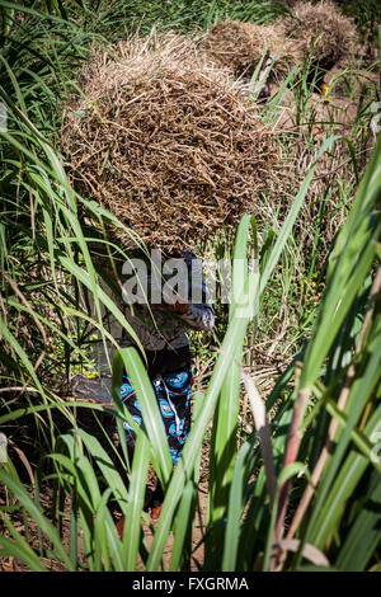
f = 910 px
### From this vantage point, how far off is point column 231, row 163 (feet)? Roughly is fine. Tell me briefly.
About 14 feet.

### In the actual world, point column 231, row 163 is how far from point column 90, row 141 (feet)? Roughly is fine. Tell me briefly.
That's roughly 2 feet.

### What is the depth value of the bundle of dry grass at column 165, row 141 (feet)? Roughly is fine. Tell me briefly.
Roughly 13 feet from the viewpoint.

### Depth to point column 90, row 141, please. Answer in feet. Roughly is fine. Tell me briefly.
Estimated at 13 feet.

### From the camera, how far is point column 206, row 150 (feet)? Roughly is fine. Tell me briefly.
14 feet or so.

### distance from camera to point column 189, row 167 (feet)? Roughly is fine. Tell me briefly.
14 feet from the camera.

